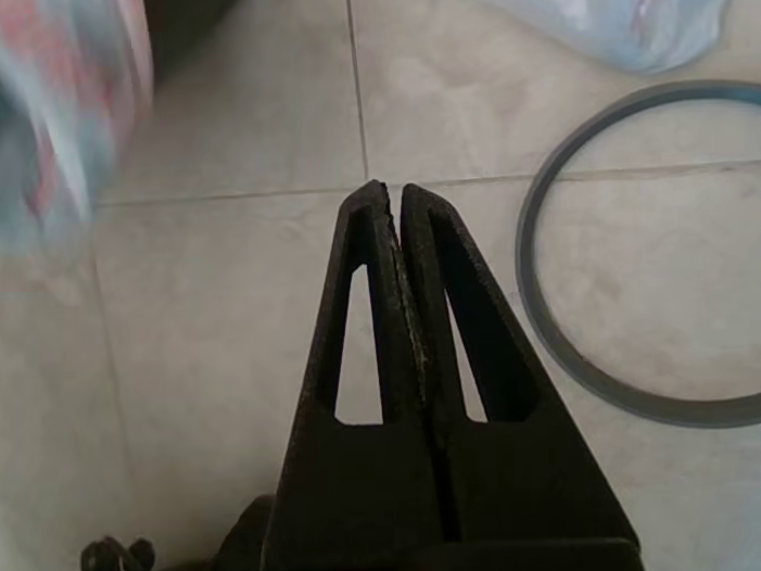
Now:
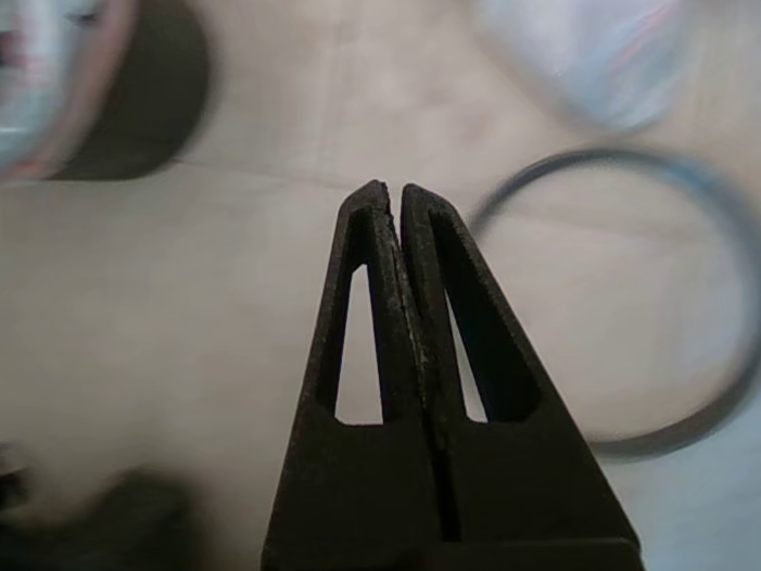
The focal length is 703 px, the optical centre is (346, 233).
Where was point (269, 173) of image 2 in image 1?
[313, 191]
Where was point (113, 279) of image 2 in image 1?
[200, 321]
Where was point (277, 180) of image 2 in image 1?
[323, 197]
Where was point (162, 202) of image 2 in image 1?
[222, 241]
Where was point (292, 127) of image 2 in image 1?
[323, 141]
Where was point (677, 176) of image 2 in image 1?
[754, 99]
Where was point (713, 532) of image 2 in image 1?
out of view
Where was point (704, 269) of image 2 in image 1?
out of view
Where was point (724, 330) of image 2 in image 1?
out of view
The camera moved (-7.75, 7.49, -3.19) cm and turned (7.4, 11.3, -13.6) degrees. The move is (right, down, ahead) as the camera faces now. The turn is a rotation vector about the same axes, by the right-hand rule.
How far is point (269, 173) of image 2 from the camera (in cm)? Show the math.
Same point in image 1: (313, 191)
Lens distortion: small
Corrected for the turn = (313, 191) rotated by (-7.4, -11.3, 13.6) degrees = (172, 258)
Disparity in x = 172 − 269 = -97 px
Pixels from centre = 172 − 346 = -174 px
Depth = (focal length × move right − pixels from centre × move ahead) ÷ disparity = (703 × (-7.75) − (-174) × (-3.19)) ÷ (-97) = (-5448.25 − 555.06) ÷ (-97) = -6003.31 ÷ (-97) = 61.9 cm
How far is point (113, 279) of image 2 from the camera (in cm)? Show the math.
Same point in image 1: (200, 321)
Lens distortion: small
Corrected for the turn = (200, 321) rotated by (-7.4, -11.3, 13.6) degrees = (13, 366)
Disparity in x = 13 − 113 = -100 px
Pixels from centre = 13 − 346 = -333 px
Depth = (focal length × move right − pixels from centre × move ahead) ÷ disparity = (703 × (-7.75) − (-333) × (-3.19)) ÷ (-100) = (-5448.25 − 1062.27) ÷ (-100) = -6510.52 ÷ (-100) = 65.1 cm
